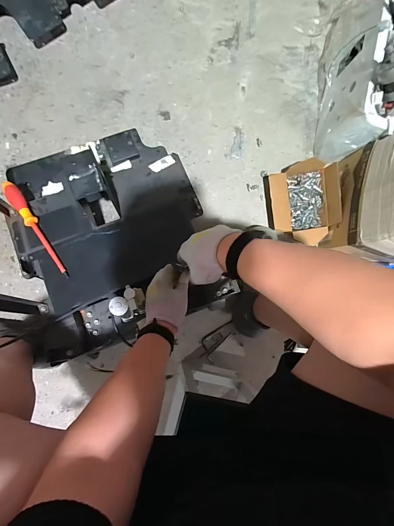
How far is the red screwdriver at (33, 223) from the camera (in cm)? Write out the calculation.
Opposite edges: (4, 182), (67, 275)
True size across the view ~ 25.6 cm
Size in pixels = sqrt((67 - 4)**2 + (275 - 182)**2) = 112 px
Focal length ~ 270 px
Distance = focal length * true size / size in pixels = 270 * 25.6 / 112 = 61.7 cm
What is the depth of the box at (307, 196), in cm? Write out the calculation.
Opposite edges: (312, 157), (312, 245)
True size across the view ~ 24.7 cm
Size in pixels = 245 - 157 = 88 px
Distance = focal length * true size / size in pixels = 270 * 24.7 / 88 = 75.8 cm
